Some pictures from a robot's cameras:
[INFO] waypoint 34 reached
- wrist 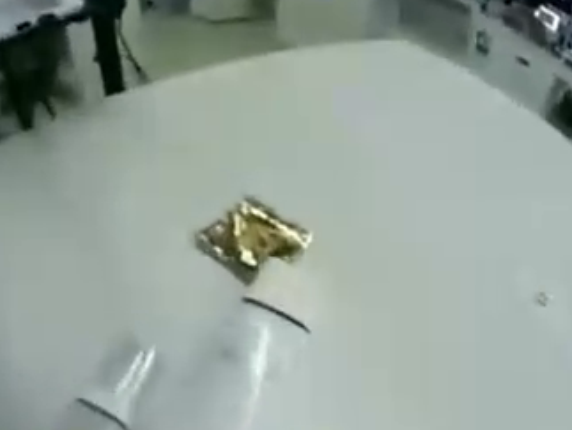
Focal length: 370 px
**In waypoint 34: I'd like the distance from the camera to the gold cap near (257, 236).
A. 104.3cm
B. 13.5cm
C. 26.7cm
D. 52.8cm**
C

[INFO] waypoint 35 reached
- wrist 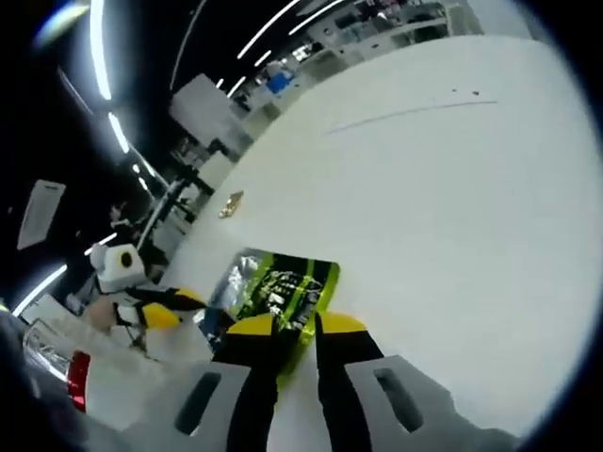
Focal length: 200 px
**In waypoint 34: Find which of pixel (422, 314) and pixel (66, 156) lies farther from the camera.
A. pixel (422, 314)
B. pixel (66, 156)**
B

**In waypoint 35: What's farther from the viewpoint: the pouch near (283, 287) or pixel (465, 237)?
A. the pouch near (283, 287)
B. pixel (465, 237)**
A

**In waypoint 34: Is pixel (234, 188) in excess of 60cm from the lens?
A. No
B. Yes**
A

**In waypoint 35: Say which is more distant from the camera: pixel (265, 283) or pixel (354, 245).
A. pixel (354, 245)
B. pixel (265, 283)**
B

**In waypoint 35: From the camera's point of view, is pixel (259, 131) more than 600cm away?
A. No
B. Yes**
A

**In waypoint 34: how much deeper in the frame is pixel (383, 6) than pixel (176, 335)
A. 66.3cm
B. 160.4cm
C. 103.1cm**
B

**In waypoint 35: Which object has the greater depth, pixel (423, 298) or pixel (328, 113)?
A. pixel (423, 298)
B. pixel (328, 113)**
B

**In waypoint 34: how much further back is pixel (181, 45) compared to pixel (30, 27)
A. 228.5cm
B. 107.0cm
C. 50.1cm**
A

